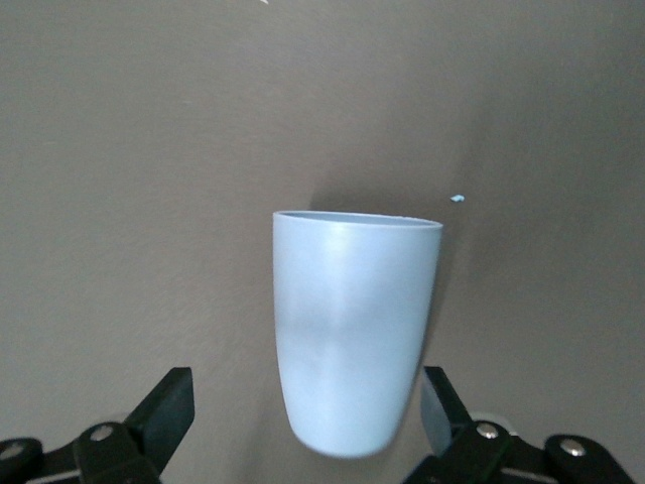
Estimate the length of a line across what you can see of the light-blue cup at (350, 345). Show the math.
True size ≈ 13.0 cm
Edge pixels: (344, 457), (358, 213)
Apparent size = √((358 - 344)² + (457 - 213)²) = 244 px
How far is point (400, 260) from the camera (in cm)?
17.2
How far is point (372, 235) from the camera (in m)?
0.163
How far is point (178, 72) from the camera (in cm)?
22.9
